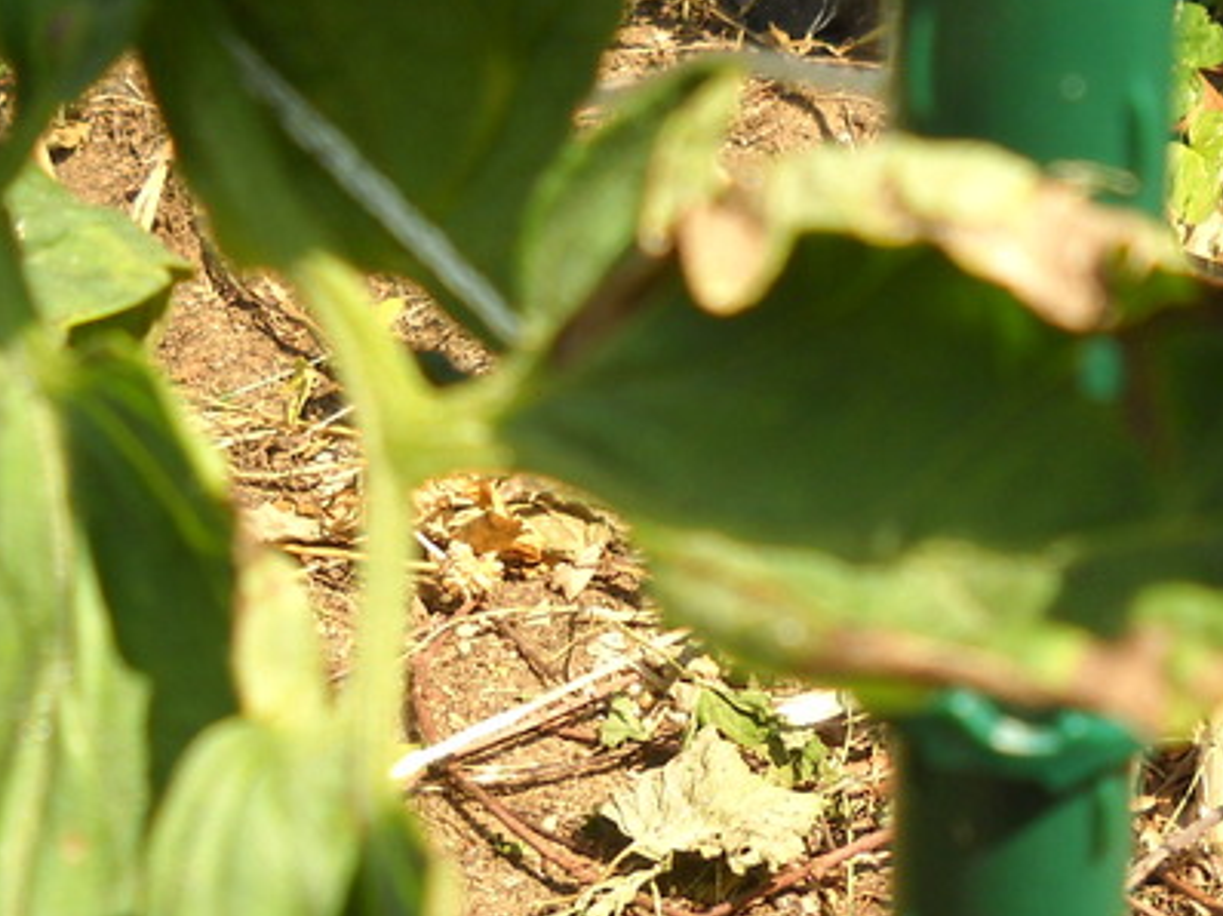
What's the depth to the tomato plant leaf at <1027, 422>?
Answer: Its depth is about 24.6 cm.
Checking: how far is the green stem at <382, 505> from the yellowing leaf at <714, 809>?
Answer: Approximately 50.4 cm.
